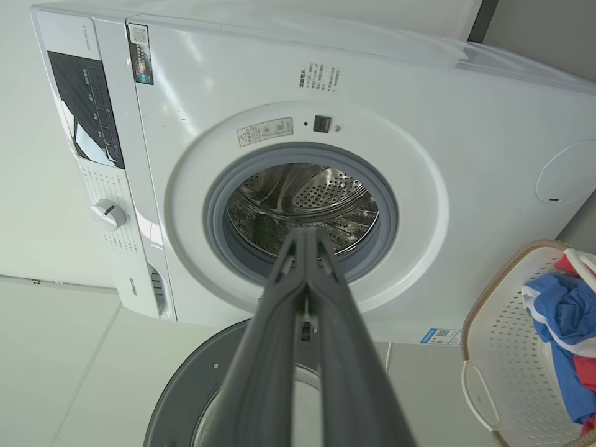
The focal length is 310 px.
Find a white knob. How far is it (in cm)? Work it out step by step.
Pixel: (107, 213)
Edge pixels: (97, 202), (119, 227)
Size in the image = sqrt((119 - 97)^2 + (227 - 202)^2) = 33 px
Actual size ≈ 5.3 cm
Depth = focal length * actual size / size in the image = 310 * 5.3 / 33 = 49.8 cm
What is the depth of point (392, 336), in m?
0.719
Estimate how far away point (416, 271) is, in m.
0.590
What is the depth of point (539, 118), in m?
0.398
